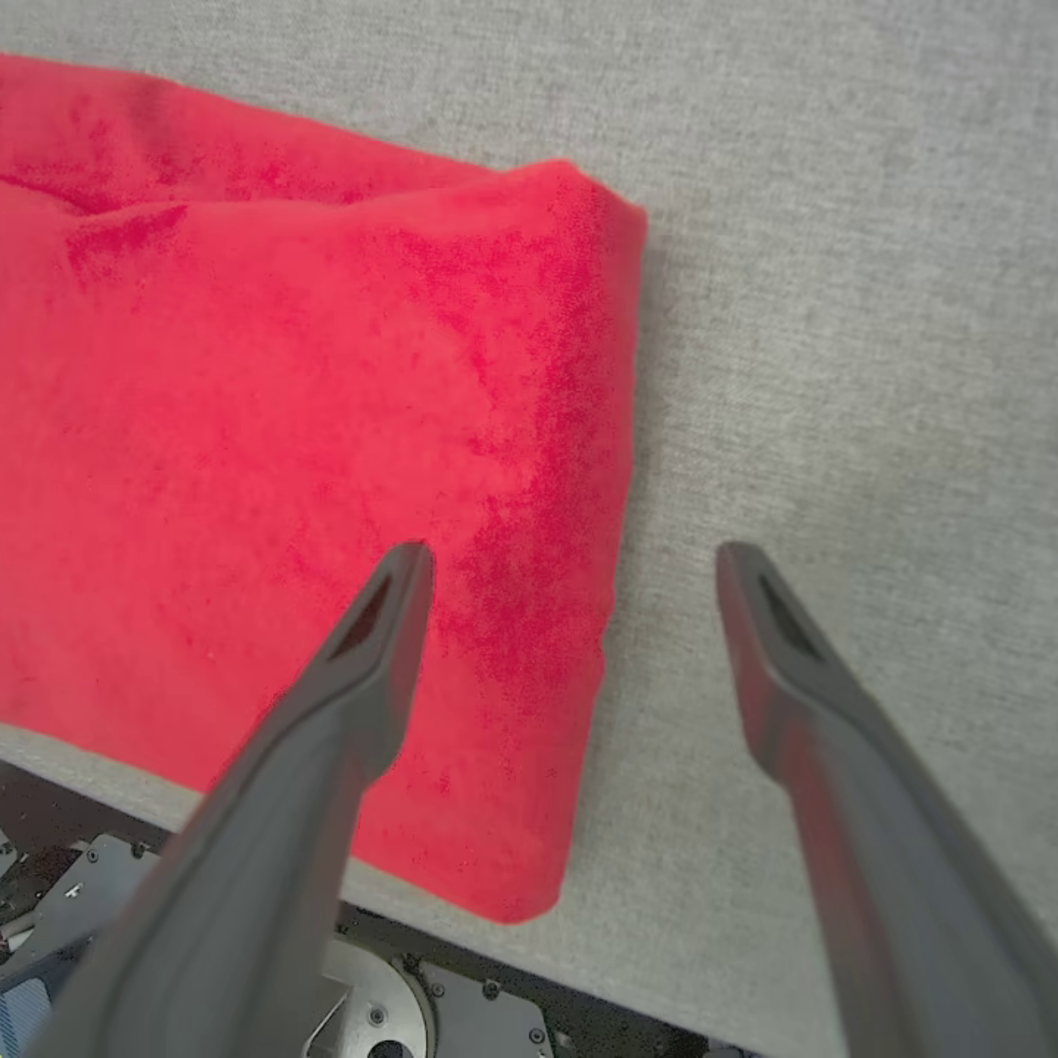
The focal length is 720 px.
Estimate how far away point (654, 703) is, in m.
0.16
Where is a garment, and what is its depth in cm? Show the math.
Pixel: (174, 347)
Edges: (115, 756), (248, 107)
Span in pixels = √((248 - 115)² + (756 - 107)²) = 662 px
Real span ≈ 15.8 cm
Depth = focal length · real span / span in pixels = 720 · 15.8 / 662 = 17.2 cm
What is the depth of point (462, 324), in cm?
14.2
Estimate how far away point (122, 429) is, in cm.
16.3
